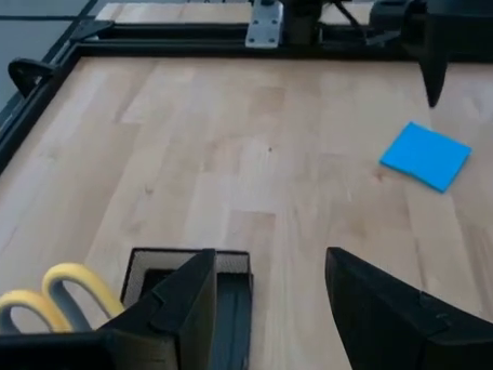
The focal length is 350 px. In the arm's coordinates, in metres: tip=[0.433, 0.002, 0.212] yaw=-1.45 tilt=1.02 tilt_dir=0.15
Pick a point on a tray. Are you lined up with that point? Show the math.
Tray: at (235, 298)
Going straight down, the gripper lands: below the image
Error right in the image ≈ -0.023 m
Error up in the image ≈ 0.075 m
Image right, in the arm's axes = (cos(yaw), sin(yaw)) = (cos(-1.45), sin(-1.45)) = (0.121, -0.993)
Image up, in the arm's axes = (-sin(yaw), cos(yaw)) = (0.993, 0.121)
Move = error right · image right + error up · image up = -0.023 · (0.121, -0.993) + 0.075 · (0.993, 0.121) = (0.072, 0.032) m
Goal = tip + move = (0.433, 0.002) + (0.072, 0.032) = (0.505, 0.034) m
Length of the move = √(0.072² + 0.032²) = 0.079 m
Lined up (within 0.02 m)? 0.079 ≥ 0.02, so no
